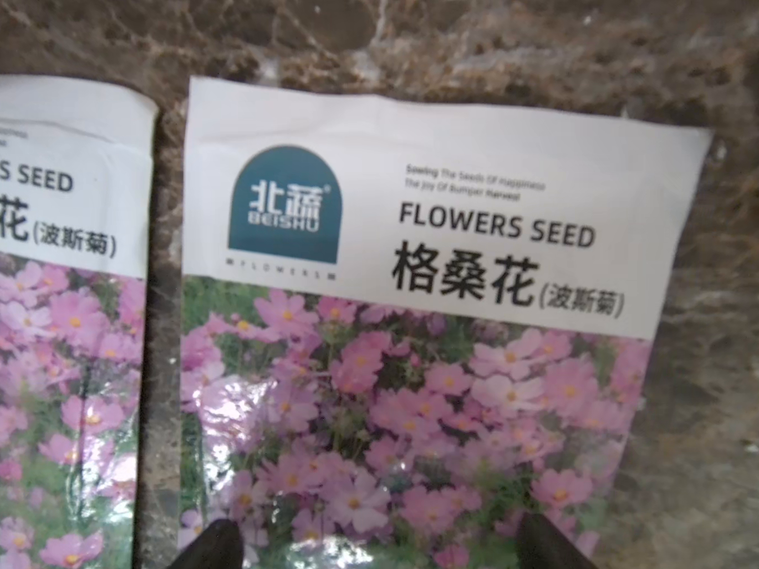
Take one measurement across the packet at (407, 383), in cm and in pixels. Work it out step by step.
Actual size ≈ 11.5 cm
Endpoints: (182, 363), (638, 405)
Size in pixels = √((638 - 182)² + (405 - 363)²) = 458 px
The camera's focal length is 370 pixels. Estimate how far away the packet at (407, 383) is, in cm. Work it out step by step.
Distance from the camera = focal length × actual size / size in pixels = 370 × 11.5 / 458 = 9.3 cm
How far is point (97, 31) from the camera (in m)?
0.093
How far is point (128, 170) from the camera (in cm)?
9.3
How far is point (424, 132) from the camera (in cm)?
8.5
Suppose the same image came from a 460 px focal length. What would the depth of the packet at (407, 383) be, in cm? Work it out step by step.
Distance from the camera = focal length × actual size / size in pixels = 460 × 11.5 / 458 = 11.6 cm
